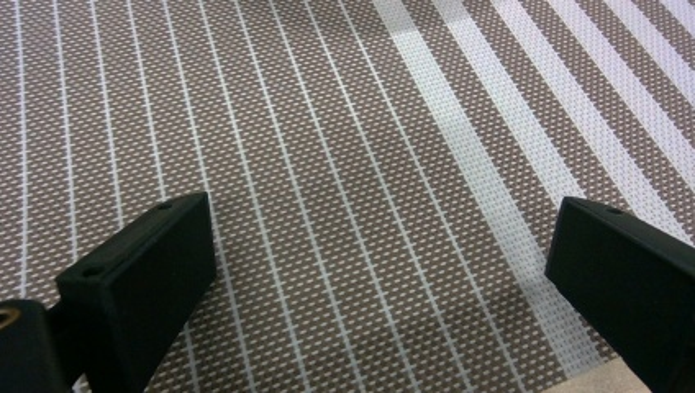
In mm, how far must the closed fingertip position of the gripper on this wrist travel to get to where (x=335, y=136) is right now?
30

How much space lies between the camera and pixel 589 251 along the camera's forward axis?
7.5 centimetres

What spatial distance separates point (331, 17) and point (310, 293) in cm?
10.3

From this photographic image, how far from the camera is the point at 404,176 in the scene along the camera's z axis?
111mm

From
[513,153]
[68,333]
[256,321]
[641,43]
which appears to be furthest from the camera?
[641,43]

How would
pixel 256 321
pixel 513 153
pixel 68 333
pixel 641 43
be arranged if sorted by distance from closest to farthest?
pixel 68 333
pixel 256 321
pixel 513 153
pixel 641 43

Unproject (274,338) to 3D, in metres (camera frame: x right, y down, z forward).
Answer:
(-0.019, 0.037, 0.093)

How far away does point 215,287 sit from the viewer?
0.318 feet

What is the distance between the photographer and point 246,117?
0.12 meters

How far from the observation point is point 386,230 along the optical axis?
0.10 m

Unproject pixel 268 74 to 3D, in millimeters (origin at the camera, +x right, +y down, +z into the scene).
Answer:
(-28, -43, 125)

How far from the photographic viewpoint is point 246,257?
10.0cm

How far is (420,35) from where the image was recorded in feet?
0.44

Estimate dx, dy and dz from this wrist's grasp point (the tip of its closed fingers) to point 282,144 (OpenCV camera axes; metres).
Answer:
(-0.030, -0.024, 0.001)

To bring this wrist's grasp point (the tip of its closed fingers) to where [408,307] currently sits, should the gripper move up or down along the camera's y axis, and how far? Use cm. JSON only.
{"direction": "down", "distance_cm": 2.3}

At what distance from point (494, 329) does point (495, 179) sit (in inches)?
1.79

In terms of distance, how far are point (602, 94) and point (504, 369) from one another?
0.335ft

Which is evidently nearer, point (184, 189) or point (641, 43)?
point (184, 189)

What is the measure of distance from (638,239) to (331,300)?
69mm

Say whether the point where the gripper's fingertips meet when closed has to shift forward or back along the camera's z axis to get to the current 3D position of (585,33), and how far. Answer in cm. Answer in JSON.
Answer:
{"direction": "forward", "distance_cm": 2.4}

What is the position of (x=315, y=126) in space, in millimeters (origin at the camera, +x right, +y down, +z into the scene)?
(-11, -23, 117)

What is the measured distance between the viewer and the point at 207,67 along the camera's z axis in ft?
0.41

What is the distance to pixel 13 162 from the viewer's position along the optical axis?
0.11 meters

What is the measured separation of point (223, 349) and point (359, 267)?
1.63 inches

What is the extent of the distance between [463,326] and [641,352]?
3.9 cm

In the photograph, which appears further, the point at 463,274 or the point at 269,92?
the point at 269,92

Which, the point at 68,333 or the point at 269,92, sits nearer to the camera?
the point at 68,333
